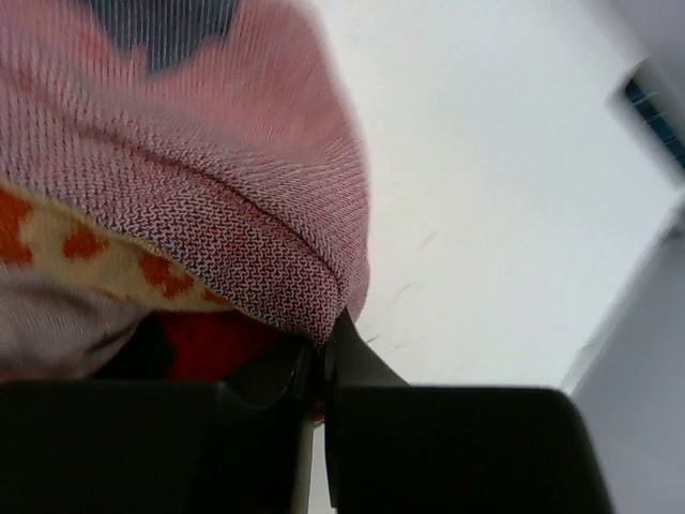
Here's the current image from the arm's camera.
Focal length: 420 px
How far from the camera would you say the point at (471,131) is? around 29.4 centimetres
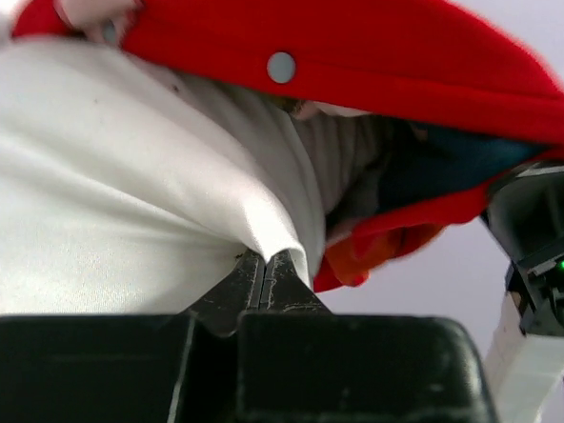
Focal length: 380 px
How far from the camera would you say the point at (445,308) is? around 74.5 centimetres
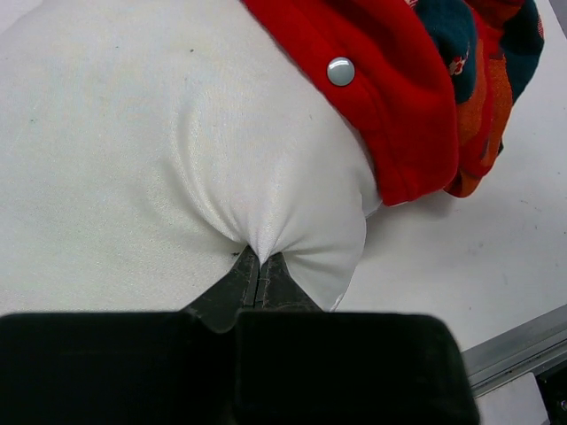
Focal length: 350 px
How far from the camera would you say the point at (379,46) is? around 17.7 centimetres
